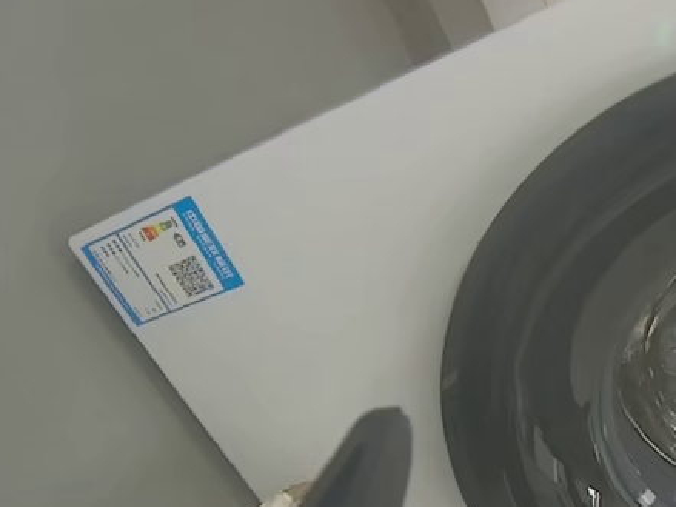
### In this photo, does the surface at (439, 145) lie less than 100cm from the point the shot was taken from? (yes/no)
yes

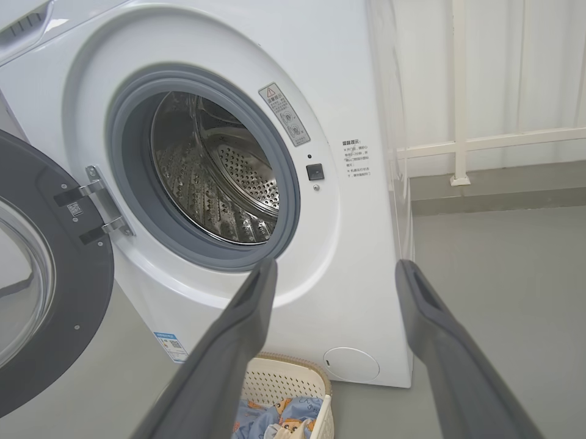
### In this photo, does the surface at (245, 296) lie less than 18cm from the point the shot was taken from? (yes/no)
yes

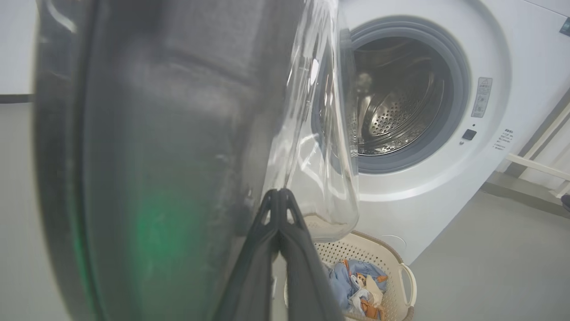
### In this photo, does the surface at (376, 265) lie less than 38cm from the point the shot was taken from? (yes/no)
no

